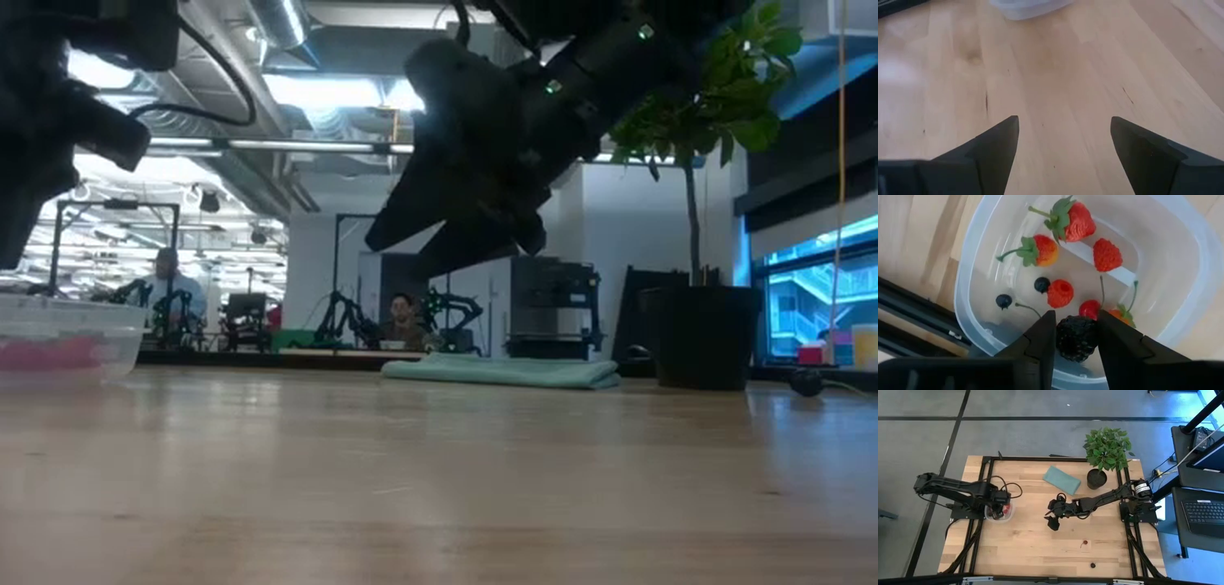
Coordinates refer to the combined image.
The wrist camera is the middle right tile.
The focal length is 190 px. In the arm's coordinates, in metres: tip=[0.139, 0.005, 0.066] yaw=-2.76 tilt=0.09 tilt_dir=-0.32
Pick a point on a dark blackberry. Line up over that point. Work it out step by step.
Dark blackberry: at (1075, 337)
Where the gripper would land: (1069, 283)
Offset right in the picture ≈ 0.003 m
Offset up in the picture ≈ 0.002 m
Picture right, in the arm's axes = (cos(yaw), sin(yaw)) = (cos(-2.76), sin(-2.76)) = (-0.928, -0.372)
Picture up, in the arm's axes = (-sin(yaw), cos(yaw)) = (0.372, -0.928)
Move = offset right * picture right + offset up * picture up = 0.003 * (-0.928, -0.372) + 0.002 * (0.372, -0.928) = (-0.002, -0.003) m
New position = tip + move = (0.139, 0.005) + (-0.002, -0.003) = (0.137, 0.002) m
Length of the move = sqrt((-0.002)^2 + (-0.003)^2) = 0.004 m
Lined up already (within 0.02 m)? 0.004 < 0.02, so yes
